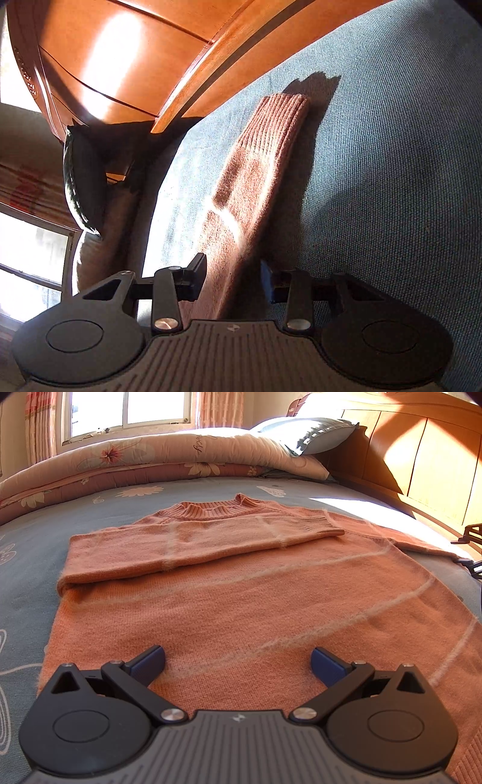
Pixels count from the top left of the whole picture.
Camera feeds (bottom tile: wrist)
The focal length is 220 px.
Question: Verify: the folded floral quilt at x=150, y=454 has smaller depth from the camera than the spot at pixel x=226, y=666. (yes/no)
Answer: No

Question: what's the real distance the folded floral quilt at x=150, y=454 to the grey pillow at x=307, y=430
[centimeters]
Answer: Between the folded floral quilt at x=150, y=454 and the grey pillow at x=307, y=430, the distance is 65.5 centimeters.

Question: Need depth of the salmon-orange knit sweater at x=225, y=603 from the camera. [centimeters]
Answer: The range from the camera to the salmon-orange knit sweater at x=225, y=603 is 19.1 centimeters.

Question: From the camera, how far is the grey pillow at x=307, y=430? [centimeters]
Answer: The camera sees the grey pillow at x=307, y=430 at a depth of 74.2 centimeters.

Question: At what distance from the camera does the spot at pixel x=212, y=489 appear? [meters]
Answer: The spot at pixel x=212, y=489 has a depth from the camera of 0.581 meters.

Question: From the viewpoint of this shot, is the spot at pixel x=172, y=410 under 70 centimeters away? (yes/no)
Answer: No

